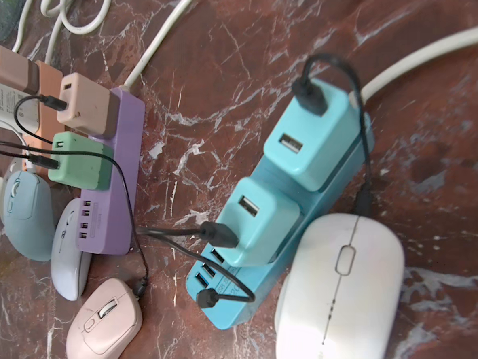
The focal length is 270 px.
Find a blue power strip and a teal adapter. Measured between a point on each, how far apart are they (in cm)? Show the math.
Blue power strip: pixel (229, 313), depth ≈ 18.7 cm
Teal adapter: pixel (309, 140), depth ≈ 12.6 cm
Difference across the image ≈ 10.1 cm
Depth difference = 18.7 - 12.6 = 6.1 cm
Total distance = sqrt(difference across the image^2 + depth difference^2) = sqrt(10.1^2 + 6.1^2) = 11.8 cm
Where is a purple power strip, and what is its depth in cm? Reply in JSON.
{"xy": [105, 221], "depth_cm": 26.7}
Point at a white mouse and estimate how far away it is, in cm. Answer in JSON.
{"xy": [337, 305], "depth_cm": 15.0}
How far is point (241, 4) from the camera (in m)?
0.248
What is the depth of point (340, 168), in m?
0.161
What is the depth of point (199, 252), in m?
0.243
